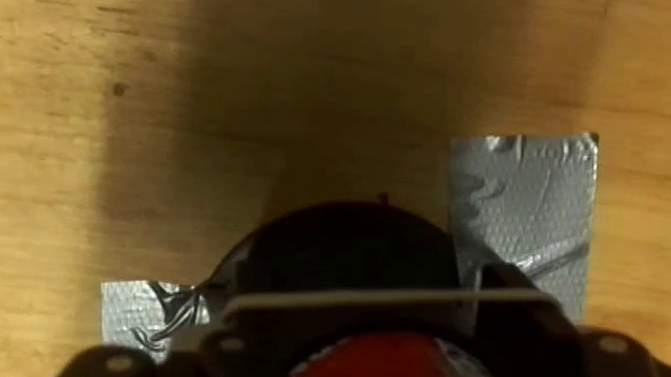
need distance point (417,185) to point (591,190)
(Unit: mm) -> 59
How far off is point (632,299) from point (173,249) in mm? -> 160
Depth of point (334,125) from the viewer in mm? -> 239
